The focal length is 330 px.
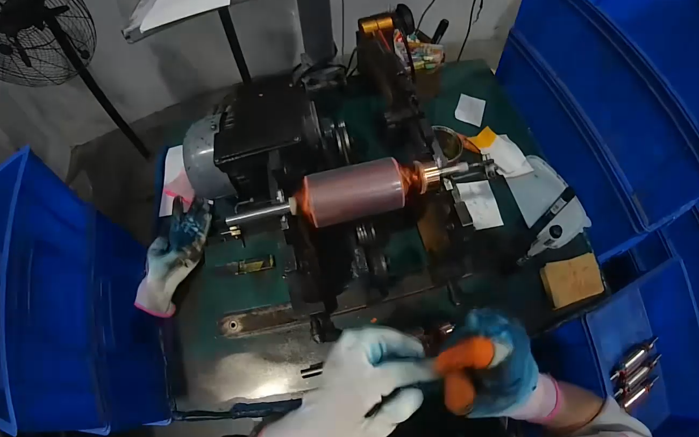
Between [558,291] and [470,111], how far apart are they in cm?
35.1

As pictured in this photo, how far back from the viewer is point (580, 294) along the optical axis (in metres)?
0.391

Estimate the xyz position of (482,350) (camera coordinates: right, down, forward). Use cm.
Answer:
(8.2, 8.6, 18.8)

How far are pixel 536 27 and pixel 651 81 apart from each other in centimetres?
24.4

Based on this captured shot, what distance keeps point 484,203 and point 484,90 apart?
27.5cm

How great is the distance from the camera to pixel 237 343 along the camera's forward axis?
41.7cm

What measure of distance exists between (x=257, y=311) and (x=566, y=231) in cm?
46.7

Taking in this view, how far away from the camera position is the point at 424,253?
1.370 ft

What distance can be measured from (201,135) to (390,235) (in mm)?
285

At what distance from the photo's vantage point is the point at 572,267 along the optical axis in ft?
1.348

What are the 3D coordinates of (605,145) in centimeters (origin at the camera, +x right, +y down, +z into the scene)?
(38.9, -10.7, 38.8)

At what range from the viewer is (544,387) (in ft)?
0.780

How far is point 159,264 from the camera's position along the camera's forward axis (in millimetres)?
419

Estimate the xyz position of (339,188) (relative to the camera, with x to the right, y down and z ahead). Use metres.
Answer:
(-0.009, -0.025, 0.278)

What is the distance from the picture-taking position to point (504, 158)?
1.626 ft

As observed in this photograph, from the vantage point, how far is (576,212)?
0.430 meters

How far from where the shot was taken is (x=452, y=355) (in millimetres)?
197
